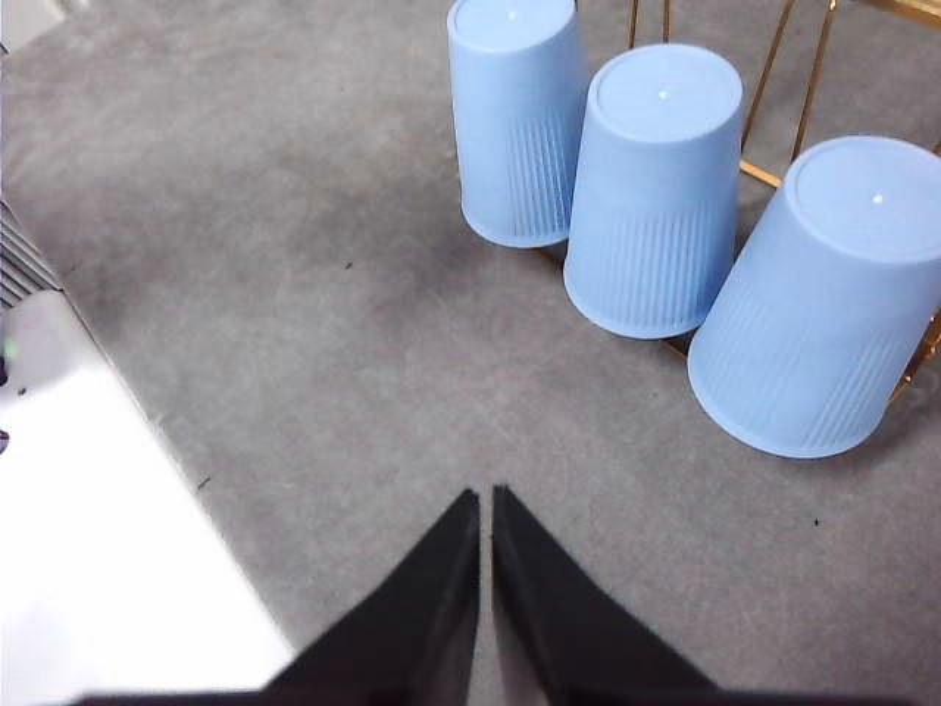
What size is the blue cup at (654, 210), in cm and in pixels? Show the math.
Actual span: about 12.3 cm
Endpoints: (638, 337), (677, 44)
Span in pixels = sqrt((677 - 638)^2 + (337 - 44)^2) = 296 px
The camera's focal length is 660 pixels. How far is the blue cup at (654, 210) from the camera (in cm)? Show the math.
Depth = focal length * actual span / span in pixels = 660 * 12.3 / 296 = 27.4 cm
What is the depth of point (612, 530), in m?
0.315
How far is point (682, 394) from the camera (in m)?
0.343
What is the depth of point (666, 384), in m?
0.347
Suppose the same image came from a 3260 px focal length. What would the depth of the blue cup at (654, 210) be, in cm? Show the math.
Depth = focal length * actual span / span in pixels = 3260 * 12.3 / 296 = 135.5 cm
